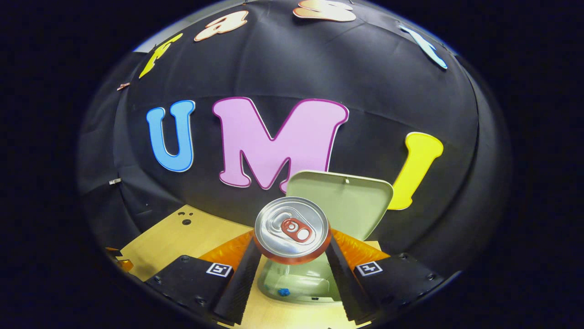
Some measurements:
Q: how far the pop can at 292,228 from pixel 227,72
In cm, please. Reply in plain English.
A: Around 42.0 cm, point to point.
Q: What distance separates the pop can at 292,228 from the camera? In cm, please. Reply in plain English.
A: Roughly 8.9 cm.
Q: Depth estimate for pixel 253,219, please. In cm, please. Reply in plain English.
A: Pixel 253,219 sits about 54.9 cm away.
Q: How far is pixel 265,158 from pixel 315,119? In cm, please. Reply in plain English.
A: I'd say 16.9 cm.
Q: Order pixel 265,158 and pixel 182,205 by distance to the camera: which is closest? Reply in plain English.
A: Closer: pixel 265,158
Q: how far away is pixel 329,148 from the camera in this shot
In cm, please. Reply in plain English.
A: About 34.0 cm from the camera.
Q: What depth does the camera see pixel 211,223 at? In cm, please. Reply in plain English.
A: It's about 62.4 cm away.
